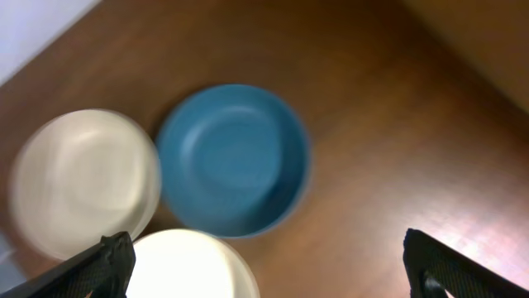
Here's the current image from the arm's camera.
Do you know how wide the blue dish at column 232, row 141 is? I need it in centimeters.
20.6 cm
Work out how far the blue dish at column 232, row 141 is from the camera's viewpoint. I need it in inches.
15.8 in
